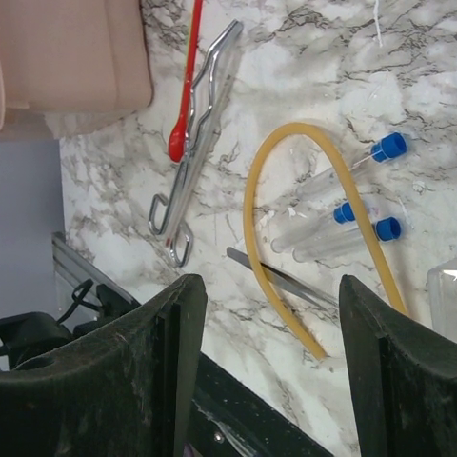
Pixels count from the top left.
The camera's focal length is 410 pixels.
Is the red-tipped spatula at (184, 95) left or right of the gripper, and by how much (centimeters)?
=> left by 8.3
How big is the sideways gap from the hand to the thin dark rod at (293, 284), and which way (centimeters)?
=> right by 1.2
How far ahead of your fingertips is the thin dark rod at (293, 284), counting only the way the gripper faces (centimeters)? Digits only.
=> 8.9
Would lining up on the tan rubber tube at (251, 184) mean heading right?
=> no
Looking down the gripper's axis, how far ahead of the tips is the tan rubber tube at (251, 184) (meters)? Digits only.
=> 0.154
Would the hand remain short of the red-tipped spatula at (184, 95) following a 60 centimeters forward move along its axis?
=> no
